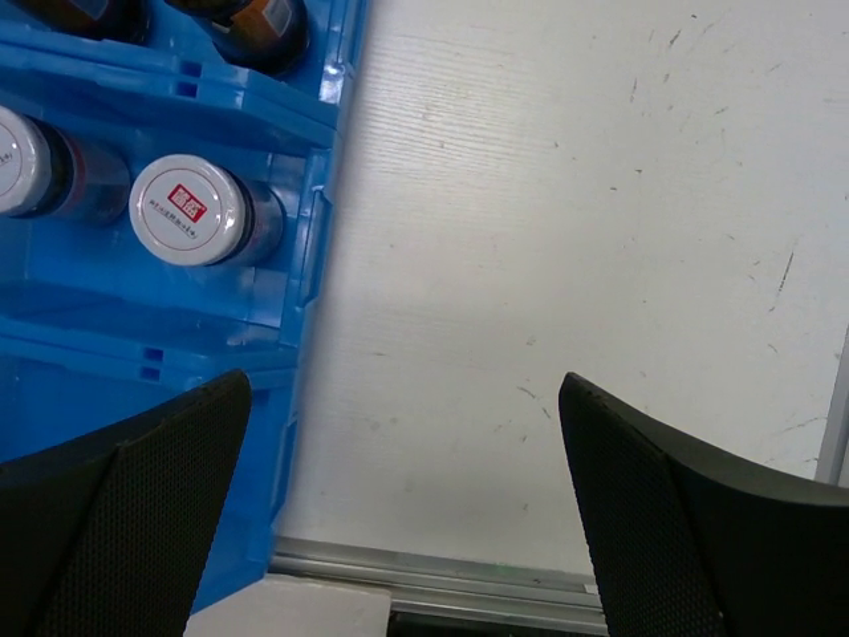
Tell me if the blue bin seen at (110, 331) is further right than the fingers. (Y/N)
N.
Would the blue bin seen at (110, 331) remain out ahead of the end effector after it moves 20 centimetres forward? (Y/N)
N.
